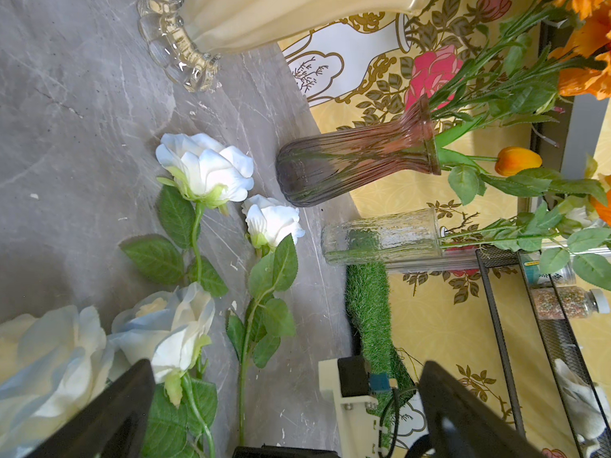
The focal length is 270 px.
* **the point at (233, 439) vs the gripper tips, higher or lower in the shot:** lower
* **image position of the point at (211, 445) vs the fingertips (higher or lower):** lower
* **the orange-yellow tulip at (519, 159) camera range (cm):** 32.7
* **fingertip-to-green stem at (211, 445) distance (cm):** 17.5
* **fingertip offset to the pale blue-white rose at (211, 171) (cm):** left: 6.1, then up: 1.9, then forward: 16.4
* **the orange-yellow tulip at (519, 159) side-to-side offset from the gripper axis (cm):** right: 28.5
